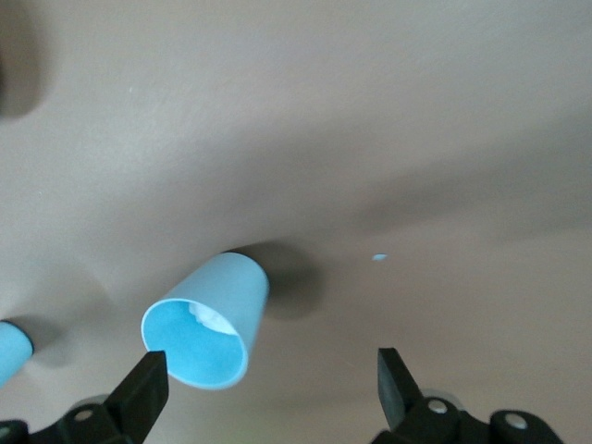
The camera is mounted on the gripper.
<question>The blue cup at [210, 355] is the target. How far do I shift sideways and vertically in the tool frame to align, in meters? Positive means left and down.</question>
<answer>(+0.050, +0.043)</answer>
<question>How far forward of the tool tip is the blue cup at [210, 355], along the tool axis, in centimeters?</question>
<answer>8.2</answer>
